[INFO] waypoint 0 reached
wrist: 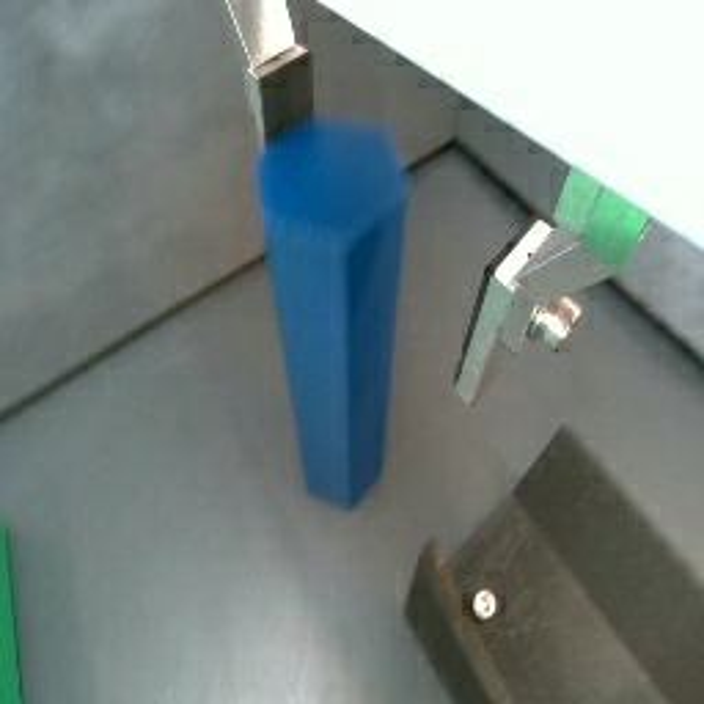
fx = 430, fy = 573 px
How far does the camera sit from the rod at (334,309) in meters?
0.137
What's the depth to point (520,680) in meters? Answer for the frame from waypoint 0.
0.195
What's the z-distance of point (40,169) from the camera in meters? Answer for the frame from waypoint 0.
0.263
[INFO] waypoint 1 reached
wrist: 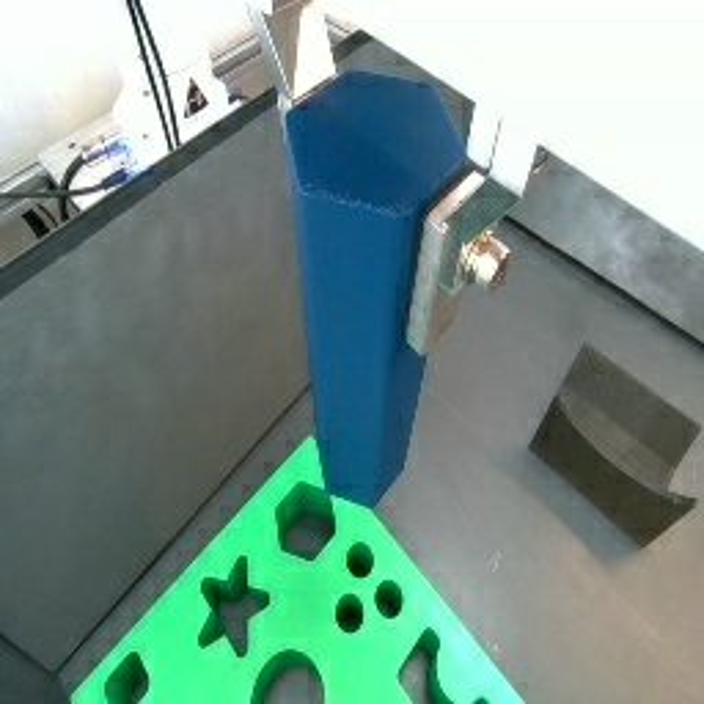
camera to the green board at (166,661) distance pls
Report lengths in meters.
0.314
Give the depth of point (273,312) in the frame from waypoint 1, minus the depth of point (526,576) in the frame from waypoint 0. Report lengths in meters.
0.239
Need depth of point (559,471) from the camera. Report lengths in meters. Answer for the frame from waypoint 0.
0.219
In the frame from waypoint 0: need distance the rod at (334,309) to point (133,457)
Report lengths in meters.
0.183
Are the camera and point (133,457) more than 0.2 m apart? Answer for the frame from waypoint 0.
Yep
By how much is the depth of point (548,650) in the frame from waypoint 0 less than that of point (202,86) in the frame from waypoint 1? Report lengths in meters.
0.349
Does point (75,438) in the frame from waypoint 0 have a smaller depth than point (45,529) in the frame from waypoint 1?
Yep
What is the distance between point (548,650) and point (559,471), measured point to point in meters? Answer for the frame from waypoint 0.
0.064
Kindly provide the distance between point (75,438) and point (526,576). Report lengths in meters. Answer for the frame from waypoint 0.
0.267
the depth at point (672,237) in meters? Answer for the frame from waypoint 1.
0.507
